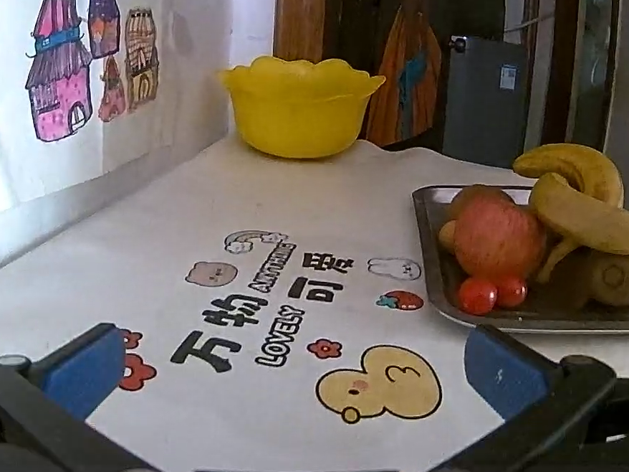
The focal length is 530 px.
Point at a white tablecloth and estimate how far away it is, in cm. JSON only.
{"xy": [175, 233], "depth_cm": 42.3}
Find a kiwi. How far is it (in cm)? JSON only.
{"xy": [615, 276], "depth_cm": 30.5}
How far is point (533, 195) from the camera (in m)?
0.356
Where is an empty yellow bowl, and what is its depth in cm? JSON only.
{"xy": [297, 107], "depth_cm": 62.6}
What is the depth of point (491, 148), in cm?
208.8
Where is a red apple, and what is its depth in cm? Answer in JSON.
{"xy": [497, 237], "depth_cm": 34.1}
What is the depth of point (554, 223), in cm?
32.9
